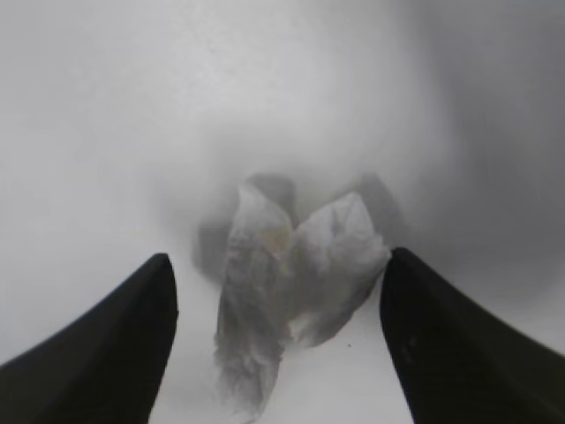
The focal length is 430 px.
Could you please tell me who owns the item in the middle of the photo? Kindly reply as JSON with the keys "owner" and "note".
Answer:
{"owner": null, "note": "I can't tell who owns it from the photo."}
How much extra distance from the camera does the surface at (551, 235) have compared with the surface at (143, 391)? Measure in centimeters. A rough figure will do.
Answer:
3 cm
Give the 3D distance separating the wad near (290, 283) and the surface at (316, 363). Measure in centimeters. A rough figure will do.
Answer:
4 cm
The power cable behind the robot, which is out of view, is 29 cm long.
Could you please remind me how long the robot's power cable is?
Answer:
It is 29 cm long.
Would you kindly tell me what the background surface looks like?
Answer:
It is a plain, pale grey-white surface with soft shadows.
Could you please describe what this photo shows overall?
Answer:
A crumpled, pale greyish piece of thin material sits between two dark gripper fingertips that reach in from the lower corners. The view is soft and blurry, and nothing else stands out clearly.
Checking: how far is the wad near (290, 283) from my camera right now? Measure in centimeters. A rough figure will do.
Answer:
12 cm
